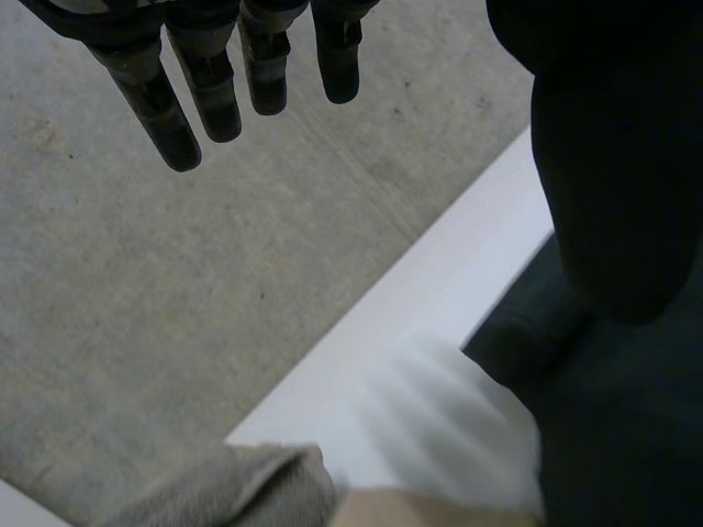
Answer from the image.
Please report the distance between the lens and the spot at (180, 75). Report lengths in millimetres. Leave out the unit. 520
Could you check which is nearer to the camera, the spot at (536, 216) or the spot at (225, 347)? spot at (536, 216)
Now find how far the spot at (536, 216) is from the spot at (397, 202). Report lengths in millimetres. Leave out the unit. 240
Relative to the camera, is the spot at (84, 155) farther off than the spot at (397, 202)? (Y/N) N
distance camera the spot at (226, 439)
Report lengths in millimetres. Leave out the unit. 568
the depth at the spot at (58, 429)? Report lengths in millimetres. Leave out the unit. 520
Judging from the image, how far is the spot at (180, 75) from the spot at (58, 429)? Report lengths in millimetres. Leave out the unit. 456
